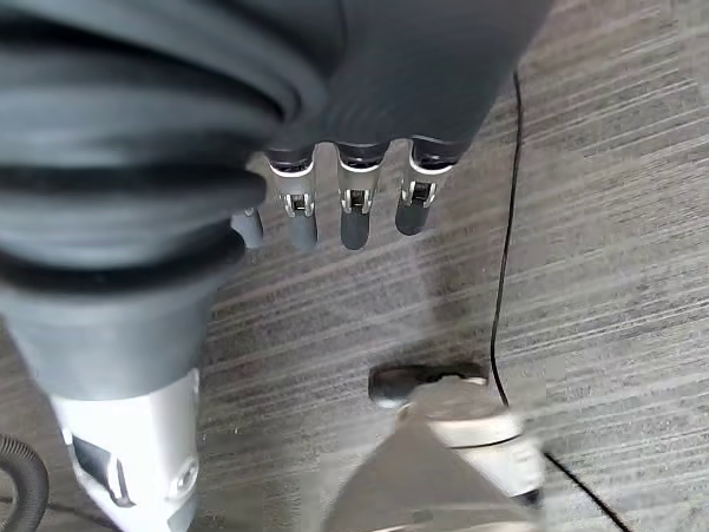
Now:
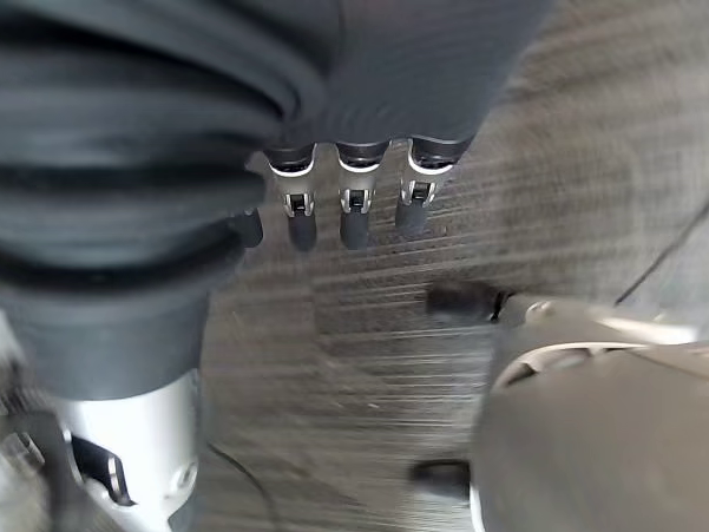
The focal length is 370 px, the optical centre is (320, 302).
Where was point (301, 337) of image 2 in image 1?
hidden
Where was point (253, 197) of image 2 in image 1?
on the gripper
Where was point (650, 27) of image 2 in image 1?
hidden
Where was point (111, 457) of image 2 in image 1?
on the gripper
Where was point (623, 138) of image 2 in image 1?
hidden
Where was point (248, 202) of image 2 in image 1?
on the gripper
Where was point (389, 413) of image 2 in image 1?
[253, 436]
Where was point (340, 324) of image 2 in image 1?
hidden
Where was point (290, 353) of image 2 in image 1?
hidden
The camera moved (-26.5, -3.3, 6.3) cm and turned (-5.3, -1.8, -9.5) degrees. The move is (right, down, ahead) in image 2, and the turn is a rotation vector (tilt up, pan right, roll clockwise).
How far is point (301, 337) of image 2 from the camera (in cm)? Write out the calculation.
Match in image 1: hidden, so can't triangulate
Depth by eye: about 69.0 cm
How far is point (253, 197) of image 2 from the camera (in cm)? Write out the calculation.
Match in image 1: it moves with the camera, so can't triangulate
Depth by eye: about 6.9 cm
